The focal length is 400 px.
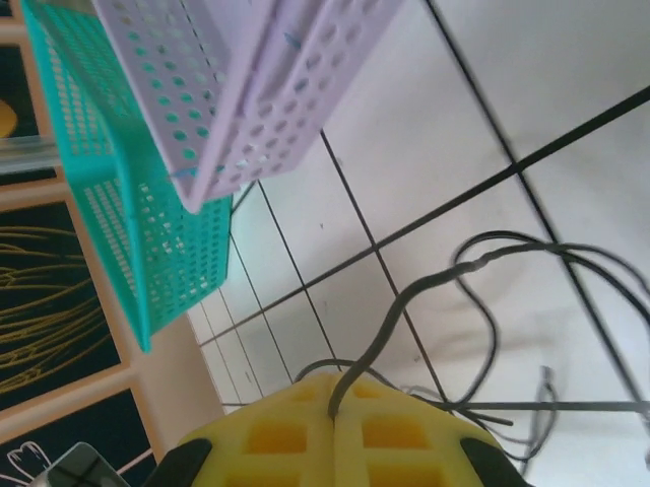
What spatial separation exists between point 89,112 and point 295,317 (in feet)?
1.376

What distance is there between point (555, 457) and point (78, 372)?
0.687 metres

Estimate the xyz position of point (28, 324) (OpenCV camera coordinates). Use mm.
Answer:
(-469, 121, 630)

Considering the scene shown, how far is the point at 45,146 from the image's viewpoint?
698 mm

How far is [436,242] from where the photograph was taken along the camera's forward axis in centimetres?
20.3

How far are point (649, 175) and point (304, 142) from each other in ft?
0.573

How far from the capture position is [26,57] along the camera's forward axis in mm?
533

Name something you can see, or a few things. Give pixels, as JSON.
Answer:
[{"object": "cables", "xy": [406, 292]}]

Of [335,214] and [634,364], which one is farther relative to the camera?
[335,214]

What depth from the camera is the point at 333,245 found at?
10.83 inches

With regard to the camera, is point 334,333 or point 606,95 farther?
point 334,333

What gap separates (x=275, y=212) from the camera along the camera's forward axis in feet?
1.072

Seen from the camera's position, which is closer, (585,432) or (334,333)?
(585,432)

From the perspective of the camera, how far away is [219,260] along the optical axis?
0.423 m

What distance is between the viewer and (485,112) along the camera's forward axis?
0.535 ft

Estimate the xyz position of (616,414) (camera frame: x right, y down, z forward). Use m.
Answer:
(0.114, 0.065, 0.155)

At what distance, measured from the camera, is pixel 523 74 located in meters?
0.147

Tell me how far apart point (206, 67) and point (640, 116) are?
265 mm
